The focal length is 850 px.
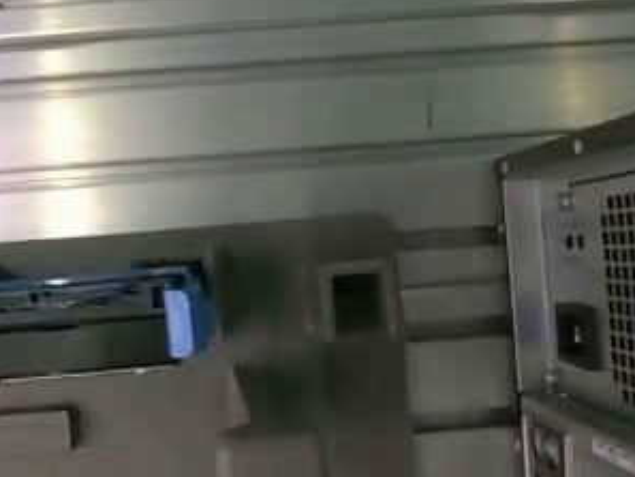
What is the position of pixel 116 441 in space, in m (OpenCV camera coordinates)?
(-0.085, 0.086, 0.353)

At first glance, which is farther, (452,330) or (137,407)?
(452,330)

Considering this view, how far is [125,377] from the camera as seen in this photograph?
13.92 inches

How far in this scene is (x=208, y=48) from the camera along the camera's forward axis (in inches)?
14.53

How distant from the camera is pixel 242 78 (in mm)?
371

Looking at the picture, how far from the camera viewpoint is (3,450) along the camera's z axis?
0.340 meters

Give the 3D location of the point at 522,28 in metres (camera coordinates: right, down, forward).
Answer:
(0.091, -0.094, 0.387)

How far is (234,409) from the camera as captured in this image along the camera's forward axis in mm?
360

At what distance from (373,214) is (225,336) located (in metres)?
0.083

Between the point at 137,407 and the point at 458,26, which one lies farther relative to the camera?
the point at 458,26

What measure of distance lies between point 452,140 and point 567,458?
0.462 feet

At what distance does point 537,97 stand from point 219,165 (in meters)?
0.145

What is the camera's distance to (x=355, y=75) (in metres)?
0.377

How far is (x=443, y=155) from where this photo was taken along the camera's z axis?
38.0cm

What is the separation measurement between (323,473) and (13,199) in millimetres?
178

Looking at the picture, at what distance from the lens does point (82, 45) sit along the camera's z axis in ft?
1.190

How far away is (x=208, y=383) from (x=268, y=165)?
97mm

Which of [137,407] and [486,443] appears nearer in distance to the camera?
[137,407]

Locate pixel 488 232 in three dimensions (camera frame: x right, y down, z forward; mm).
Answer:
(74, -3, 383)

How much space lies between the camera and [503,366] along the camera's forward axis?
0.382 m
